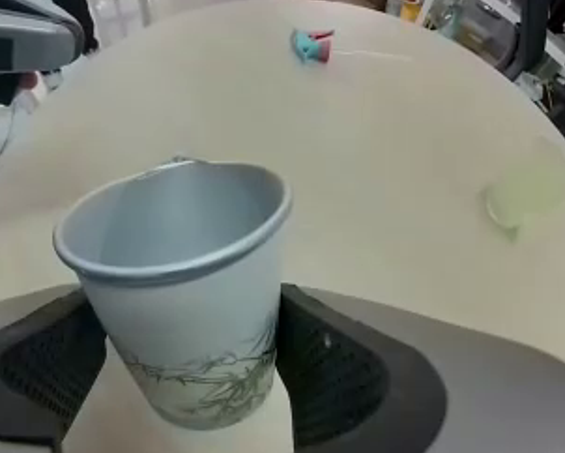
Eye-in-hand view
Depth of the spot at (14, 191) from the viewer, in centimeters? ~21.9 cm
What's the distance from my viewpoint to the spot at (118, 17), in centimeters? ~158.5 cm
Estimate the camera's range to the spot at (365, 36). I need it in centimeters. ~47.9 cm
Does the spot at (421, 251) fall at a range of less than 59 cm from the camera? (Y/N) Y
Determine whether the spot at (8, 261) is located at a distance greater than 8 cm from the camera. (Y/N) Y
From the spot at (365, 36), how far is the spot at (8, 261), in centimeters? ~65.3 cm
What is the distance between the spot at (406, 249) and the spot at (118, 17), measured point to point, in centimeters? ~251.1 cm
